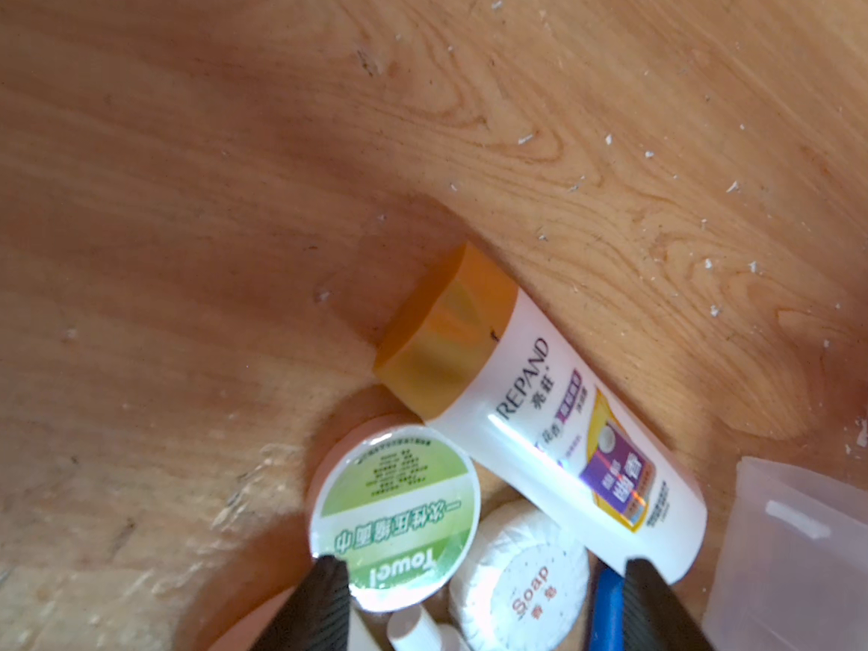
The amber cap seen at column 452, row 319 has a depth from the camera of 12 centimeters.
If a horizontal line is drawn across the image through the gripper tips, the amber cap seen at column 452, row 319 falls above it.
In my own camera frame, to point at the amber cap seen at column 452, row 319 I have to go up.
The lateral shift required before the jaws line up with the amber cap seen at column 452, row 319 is 1 centimeter to the left.
